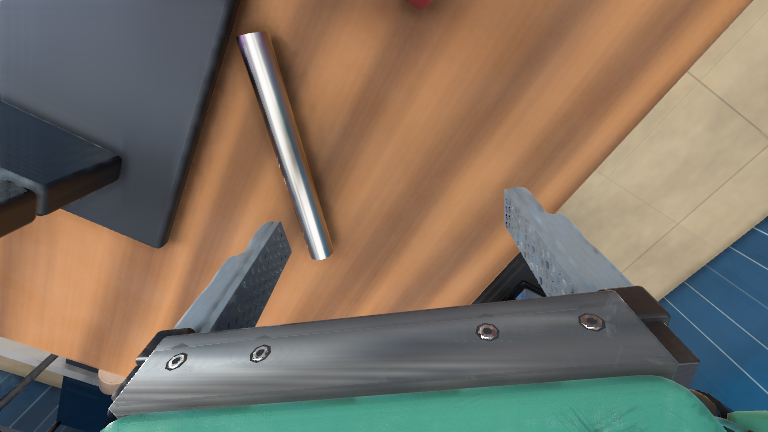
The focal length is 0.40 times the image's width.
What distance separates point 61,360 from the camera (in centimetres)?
121.5

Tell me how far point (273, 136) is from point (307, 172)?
1.06 inches

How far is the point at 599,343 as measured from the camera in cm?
6.2

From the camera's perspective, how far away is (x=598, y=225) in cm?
111.6

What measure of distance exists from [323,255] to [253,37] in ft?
0.412

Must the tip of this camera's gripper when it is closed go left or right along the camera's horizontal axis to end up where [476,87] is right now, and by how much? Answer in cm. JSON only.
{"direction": "right", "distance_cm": 4.6}

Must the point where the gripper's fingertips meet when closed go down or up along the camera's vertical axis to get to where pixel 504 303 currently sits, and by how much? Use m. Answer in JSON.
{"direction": "down", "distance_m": 0.017}

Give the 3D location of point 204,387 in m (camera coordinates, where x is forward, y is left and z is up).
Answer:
(0.068, 0.038, -0.036)

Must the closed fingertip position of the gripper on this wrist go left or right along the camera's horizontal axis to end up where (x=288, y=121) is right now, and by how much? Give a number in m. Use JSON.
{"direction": "left", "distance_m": 0.055}

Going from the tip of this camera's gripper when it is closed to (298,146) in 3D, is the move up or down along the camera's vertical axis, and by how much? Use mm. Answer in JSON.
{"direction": "up", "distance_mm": 42}

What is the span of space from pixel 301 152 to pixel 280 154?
0.45 inches

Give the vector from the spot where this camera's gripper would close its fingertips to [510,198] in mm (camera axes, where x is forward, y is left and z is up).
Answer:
(-19, -53, 11)

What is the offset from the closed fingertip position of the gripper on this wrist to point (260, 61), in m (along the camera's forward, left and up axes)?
(-0.007, 0.064, 0.078)

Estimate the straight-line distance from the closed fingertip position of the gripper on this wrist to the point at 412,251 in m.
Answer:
0.066

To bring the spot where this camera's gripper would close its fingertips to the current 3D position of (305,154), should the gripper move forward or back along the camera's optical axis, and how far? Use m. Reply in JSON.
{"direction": "forward", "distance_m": 0.030}

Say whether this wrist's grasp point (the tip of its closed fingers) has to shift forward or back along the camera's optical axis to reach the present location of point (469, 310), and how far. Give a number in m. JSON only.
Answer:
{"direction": "back", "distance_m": 0.091}

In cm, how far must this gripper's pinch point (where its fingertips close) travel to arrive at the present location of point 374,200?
4.6

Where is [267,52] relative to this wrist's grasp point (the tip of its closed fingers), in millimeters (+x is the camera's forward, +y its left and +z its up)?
(-6, 61, 83)

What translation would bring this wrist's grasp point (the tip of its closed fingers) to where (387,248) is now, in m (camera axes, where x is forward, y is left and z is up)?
(0.060, 0.001, -0.019)

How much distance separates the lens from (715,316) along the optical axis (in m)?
1.088
